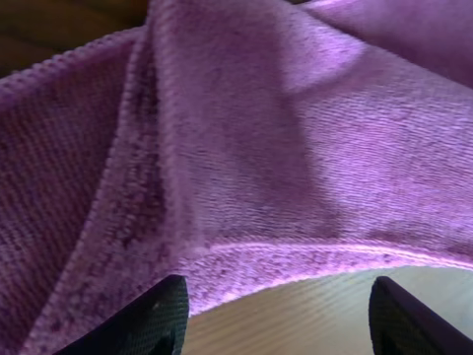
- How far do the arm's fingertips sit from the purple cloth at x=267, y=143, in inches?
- Approximately 1.8 inches.
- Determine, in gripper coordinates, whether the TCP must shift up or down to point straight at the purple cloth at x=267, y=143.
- Up.
